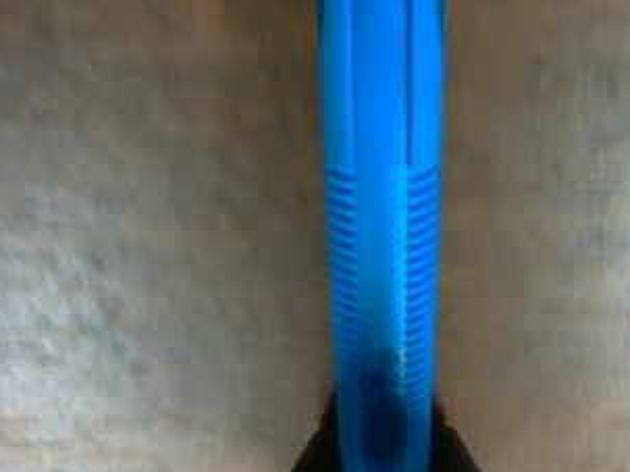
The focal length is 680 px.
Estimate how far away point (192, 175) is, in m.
0.072
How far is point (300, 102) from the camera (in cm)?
6.8
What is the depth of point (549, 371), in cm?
9.1
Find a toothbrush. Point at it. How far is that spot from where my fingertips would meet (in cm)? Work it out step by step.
Where the fingertips would meet: pixel (384, 462), depth: about 9.5 cm
Toothbrush: pixel (383, 21), depth: about 5.7 cm
Ahead = object depth - fingertip depth = 5.7 - 9.5 = -3.8 cm
Right of the fingertips: about 0.0 cm
Down from the fingertips: about -5.1 cm
Total distance = sqrt(ahead^2 + right^2 + down^2) = sqrt((-3.8)^2 + 0.0^2 + (-5.1)^2) = 6.4 cm
